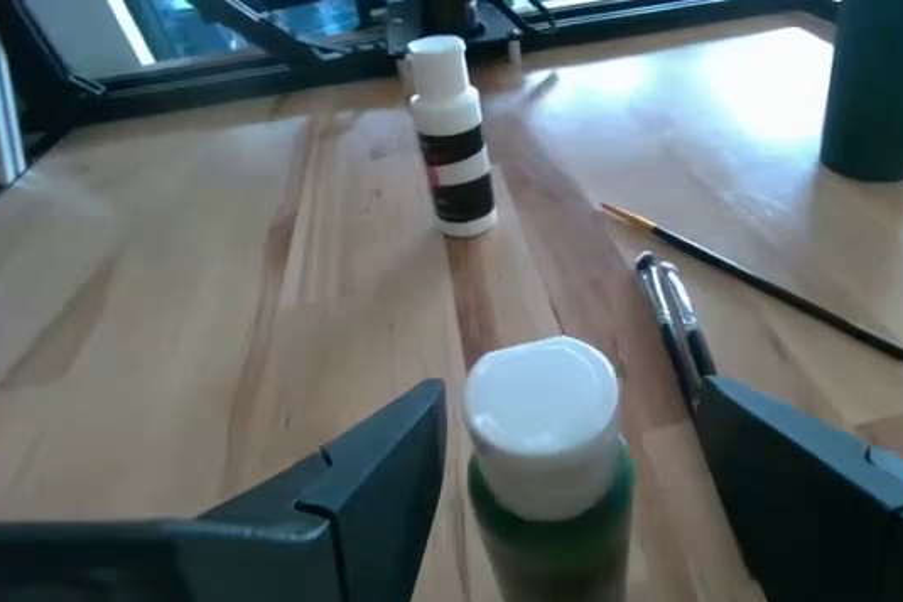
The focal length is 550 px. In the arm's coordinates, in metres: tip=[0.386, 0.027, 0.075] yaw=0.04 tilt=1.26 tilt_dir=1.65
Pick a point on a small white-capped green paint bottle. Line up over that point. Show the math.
Small white-capped green paint bottle: pixel (547, 442)
Going straight down, the gripper lands at: (585, 395)
Offset right in the picture ≈ -0.006 m
Offset up in the picture ≈ -0.021 m
Picture right, in the arm's axes = (cos(yaw), sin(yaw)) = (cos(0.04), sin(0.04)) = (0.999, 0.040)
Picture up, in the arm's axes = (-sin(yaw), cos(yaw)) = (-0.040, 0.999)
Move = offset right × picture right + offset up × picture up = -0.006 × (0.999, 0.040) + (-0.021) × (-0.040, 0.999) = (-0.005, -0.021) m
Goal = tip + move = (0.386, 0.027) + (-0.005, -0.021) = (0.381, 0.006) m
Distance to move = √((-0.005)² + (-0.021)²) = 0.022 m
Already lined up (within 0.02 m)? 0.022 ≥ 0.02, so no
